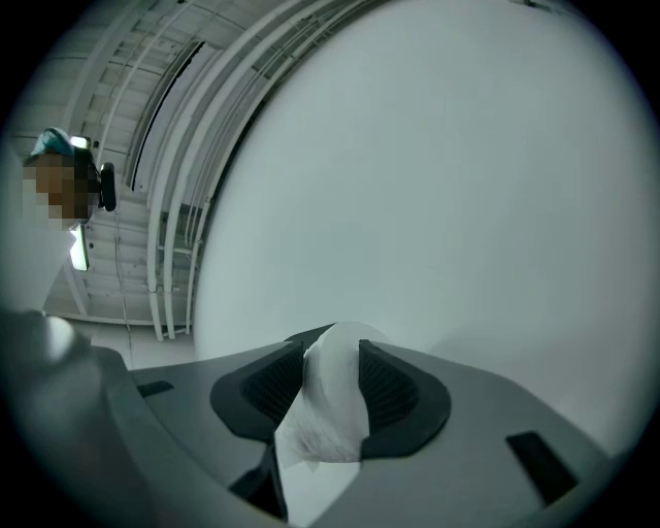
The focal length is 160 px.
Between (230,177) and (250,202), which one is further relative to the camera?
(230,177)

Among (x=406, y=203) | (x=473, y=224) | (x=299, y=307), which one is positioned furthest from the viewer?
(x=299, y=307)

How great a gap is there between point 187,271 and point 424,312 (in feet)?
7.32

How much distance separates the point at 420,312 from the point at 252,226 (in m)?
0.51

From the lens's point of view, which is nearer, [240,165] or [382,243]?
[382,243]

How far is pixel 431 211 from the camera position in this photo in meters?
0.16

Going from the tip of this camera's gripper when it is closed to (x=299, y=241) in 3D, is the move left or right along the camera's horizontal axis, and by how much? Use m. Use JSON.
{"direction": "left", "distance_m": 0.054}

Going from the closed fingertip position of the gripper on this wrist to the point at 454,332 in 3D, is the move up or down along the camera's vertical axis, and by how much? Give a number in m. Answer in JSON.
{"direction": "down", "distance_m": 0.021}

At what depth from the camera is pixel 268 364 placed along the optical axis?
6.7cm

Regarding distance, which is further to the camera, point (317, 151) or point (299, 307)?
point (317, 151)

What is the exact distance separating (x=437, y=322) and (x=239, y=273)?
1.804ft

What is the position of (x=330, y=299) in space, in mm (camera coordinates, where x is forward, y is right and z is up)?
(236, 0, -58)

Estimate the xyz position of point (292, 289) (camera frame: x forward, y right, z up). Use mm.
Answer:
(297, -74, -53)

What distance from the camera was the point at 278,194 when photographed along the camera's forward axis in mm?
388

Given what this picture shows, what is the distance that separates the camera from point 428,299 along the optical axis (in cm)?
15.2

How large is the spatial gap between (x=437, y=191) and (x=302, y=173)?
28.9 centimetres

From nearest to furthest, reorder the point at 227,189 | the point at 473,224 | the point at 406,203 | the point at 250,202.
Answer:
the point at 473,224, the point at 406,203, the point at 250,202, the point at 227,189

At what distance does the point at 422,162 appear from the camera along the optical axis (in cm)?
17.0

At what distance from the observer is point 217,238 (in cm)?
83.9

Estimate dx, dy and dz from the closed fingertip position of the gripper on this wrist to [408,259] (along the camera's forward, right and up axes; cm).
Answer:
(6.5, 9.9, 5.6)

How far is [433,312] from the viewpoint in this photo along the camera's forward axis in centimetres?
14.6

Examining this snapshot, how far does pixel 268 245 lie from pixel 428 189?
14.04 inches

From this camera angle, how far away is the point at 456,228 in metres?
0.14

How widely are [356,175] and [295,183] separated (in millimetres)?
173

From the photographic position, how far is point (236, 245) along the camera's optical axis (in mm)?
552

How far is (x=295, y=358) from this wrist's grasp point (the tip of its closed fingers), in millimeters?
24

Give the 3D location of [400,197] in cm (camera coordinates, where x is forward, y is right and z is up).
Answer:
(18.6, 9.2, 8.5)
